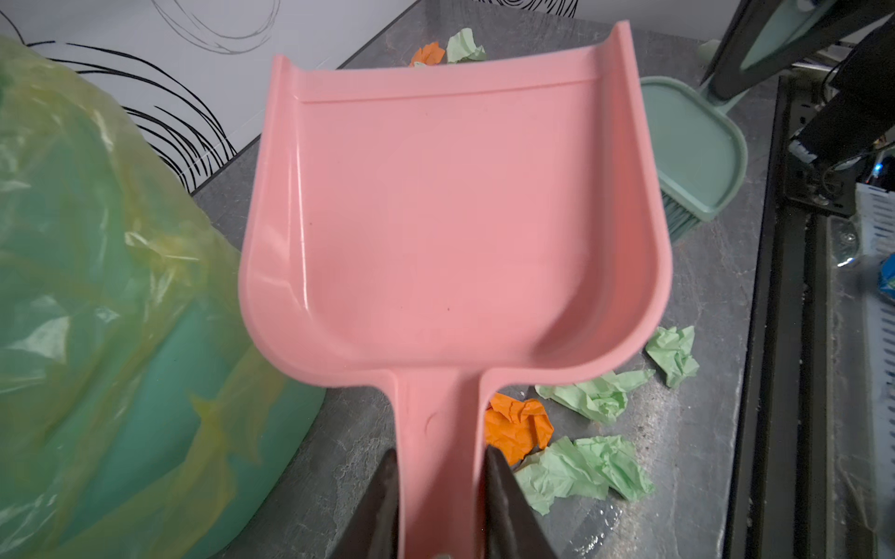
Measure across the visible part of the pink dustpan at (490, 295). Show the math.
Actual span ≈ 12.5 cm
Edge pixels: (245, 320), (670, 278)
Apparent span = sqrt((670 - 245)^2 + (320 - 278)^2) = 427 px
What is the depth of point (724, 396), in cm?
28.8
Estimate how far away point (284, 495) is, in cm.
27.6
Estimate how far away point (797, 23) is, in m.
0.175
